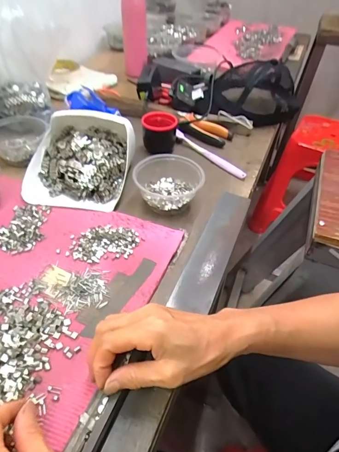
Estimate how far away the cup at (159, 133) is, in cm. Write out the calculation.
Opposite edges: (158, 110), (158, 154)
Actual size ≈ 8.3 cm
Apparent size = 154 - 110 = 44 px
Focal length ≈ 320 px
Depth = focal length × actual size / apparent size = 320 × 8.3 / 44 = 60.4 cm
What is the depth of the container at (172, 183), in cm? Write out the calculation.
Opposite edges: (132, 179), (205, 179)
Actual size ≈ 11.4 cm
Apparent size = 205 - 132 = 73 px
Depth = focal length × actual size / apparent size = 320 × 11.4 / 73 = 50.0 cm
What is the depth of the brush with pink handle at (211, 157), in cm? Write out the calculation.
Opposite edges: (175, 133), (244, 178)
Actual size ≈ 15.8 cm
Apparent size = √((244 - 175)² + (178 - 133)²) = 82 px
Depth = focal length × actual size / apparent size = 320 × 15.8 / 82 = 61.7 cm
